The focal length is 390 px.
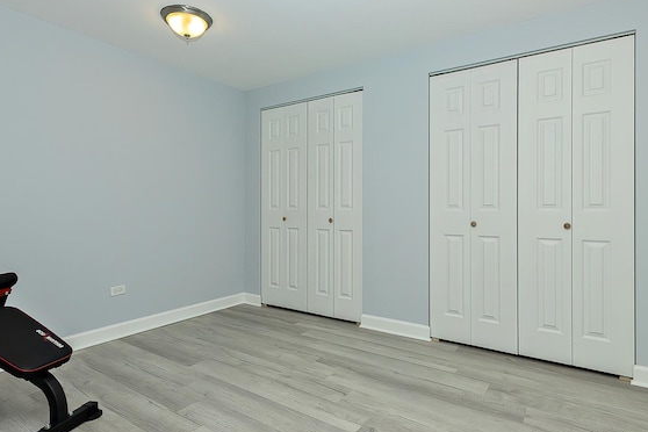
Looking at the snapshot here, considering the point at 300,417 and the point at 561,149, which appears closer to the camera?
the point at 300,417

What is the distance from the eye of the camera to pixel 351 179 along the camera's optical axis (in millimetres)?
3985

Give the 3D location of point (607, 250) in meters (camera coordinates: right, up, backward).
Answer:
(2.02, -0.24, -2.73)

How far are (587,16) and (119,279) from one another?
4.39 metres

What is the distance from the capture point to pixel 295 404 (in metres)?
2.36

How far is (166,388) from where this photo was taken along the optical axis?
256cm

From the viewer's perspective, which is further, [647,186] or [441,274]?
[441,274]

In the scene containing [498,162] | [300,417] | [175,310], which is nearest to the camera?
[300,417]

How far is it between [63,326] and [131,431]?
1593 millimetres

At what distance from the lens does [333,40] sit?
3.36 m

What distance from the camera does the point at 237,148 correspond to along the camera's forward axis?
4.77 meters

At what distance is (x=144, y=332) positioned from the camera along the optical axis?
12.2ft

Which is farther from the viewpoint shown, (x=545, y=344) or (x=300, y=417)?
(x=545, y=344)

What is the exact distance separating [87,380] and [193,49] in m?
2.86

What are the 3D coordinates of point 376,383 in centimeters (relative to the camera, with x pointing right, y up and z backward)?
(36, -114, -264)

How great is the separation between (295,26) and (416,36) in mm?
1037

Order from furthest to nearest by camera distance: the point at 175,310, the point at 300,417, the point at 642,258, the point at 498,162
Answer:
the point at 175,310, the point at 498,162, the point at 642,258, the point at 300,417

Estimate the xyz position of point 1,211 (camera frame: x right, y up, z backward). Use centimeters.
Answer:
(-235, 3, -282)

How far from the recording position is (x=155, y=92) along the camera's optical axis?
12.6ft

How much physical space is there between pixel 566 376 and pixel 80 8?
442 centimetres

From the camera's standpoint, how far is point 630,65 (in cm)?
264

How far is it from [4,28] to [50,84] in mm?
442

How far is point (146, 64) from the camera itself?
12.3 ft
